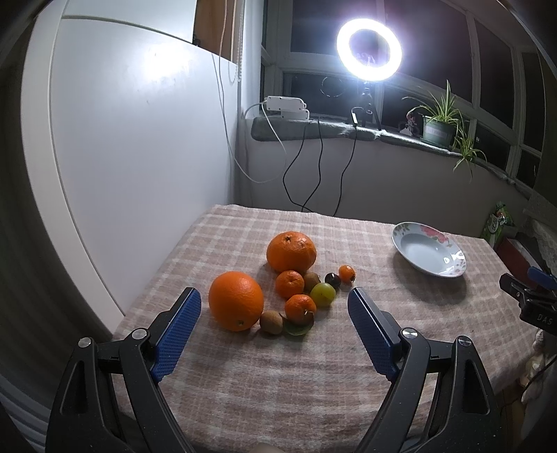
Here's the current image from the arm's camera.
For this image, determine the depth of the tiny orange fruit @ <346, 273>. I need it in inches. Leave out the unit. -> 11.8
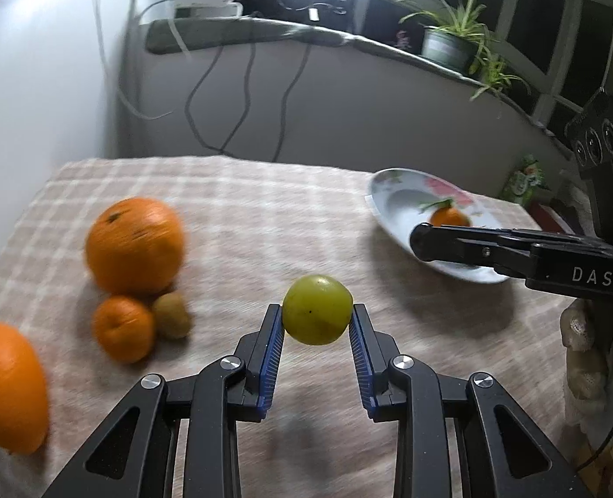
For this image, determine the depth of the plate @ <392, 197>. I need it in inches. Leave out the unit. -> 10.7
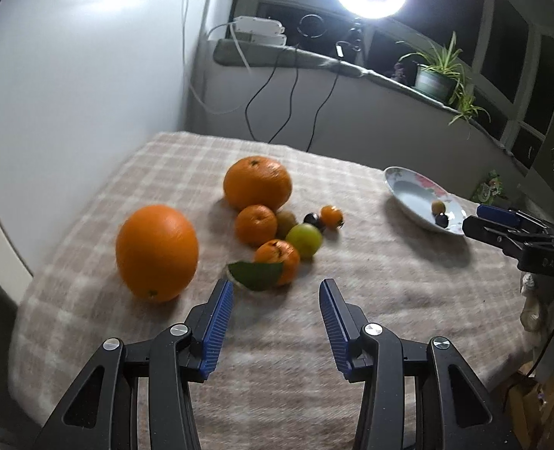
For this image, determine the depth of the checked bench @ <396, 276>. I need it in inches. Leave out the unit. -> 8.7
